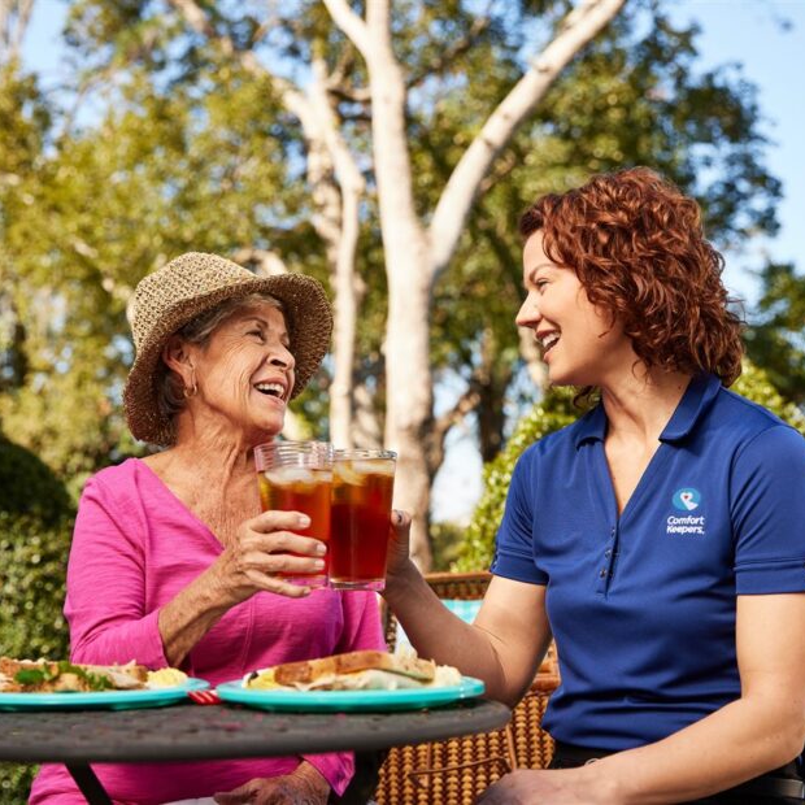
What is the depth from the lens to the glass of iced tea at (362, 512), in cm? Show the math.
Edges: (365, 450), (357, 590)
True span parallel to the image plane ≈ 20.7 cm
Apparent span = sqrt((365 - 357)^2 + (590 - 450)^2) = 140 px
Focal length ≈ 1320 px
Distance = focal length * true span / apparent span = 1320 * 20.7 / 140 = 195.2 cm
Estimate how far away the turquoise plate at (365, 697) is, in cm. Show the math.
Edges: (216, 695), (483, 693)
True span parallel to the image plane ≈ 35.0 cm
Apparent span = sqrt((483 - 216)^2 + (695 - 693)^2) = 267 px
Distance = focal length * true span / apparent span = 1320 * 35.0 / 267 = 173.0 cm
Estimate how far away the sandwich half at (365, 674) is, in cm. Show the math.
Edges: (245, 678), (461, 678)
True span parallel to the image plane ≈ 29.8 cm
Apparent span = 461 - 245 = 216 px
Distance = focal length * true span / apparent span = 1320 * 29.8 / 216 = 182.1 cm
